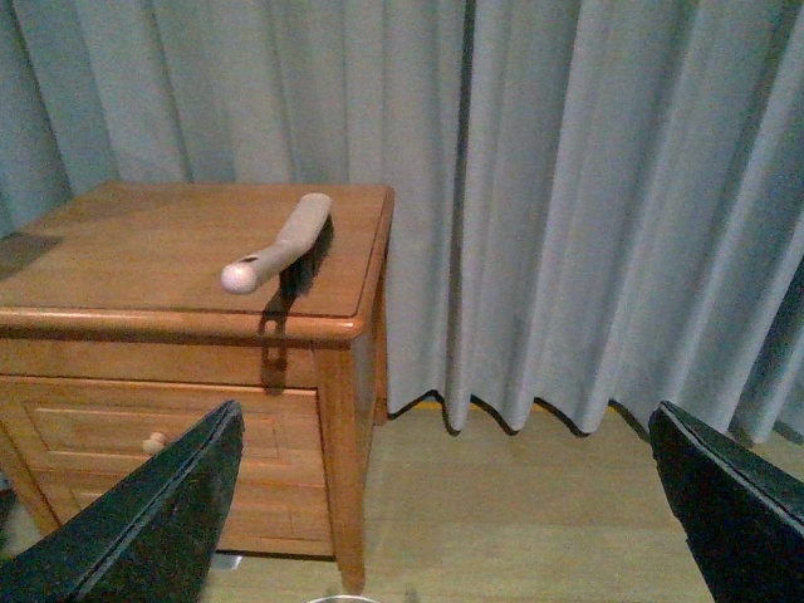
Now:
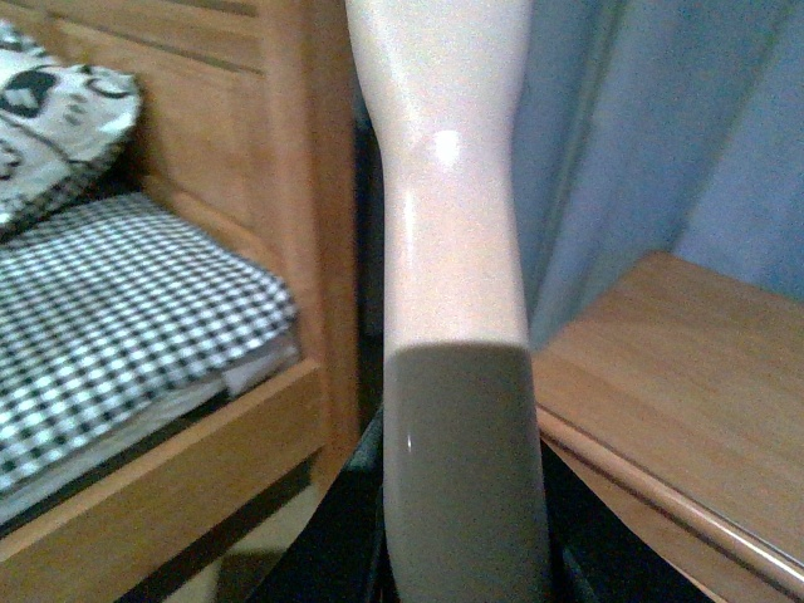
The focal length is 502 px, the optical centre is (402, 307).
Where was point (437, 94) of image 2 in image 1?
out of view
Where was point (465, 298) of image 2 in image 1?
out of view
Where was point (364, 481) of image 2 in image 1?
on the gripper
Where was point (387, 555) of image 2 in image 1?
on the gripper
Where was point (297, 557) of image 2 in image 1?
on the gripper
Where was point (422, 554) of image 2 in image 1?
out of view
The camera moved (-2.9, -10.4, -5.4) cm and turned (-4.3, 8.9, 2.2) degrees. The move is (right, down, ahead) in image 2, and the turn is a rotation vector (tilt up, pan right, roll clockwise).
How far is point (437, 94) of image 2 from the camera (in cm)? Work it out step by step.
In image 1: out of view, so can't triangulate
Depth by eye ≈ 8.8 cm
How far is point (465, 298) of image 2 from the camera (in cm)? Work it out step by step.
In image 1: out of view, so can't triangulate
Depth by eye ≈ 7.6 cm
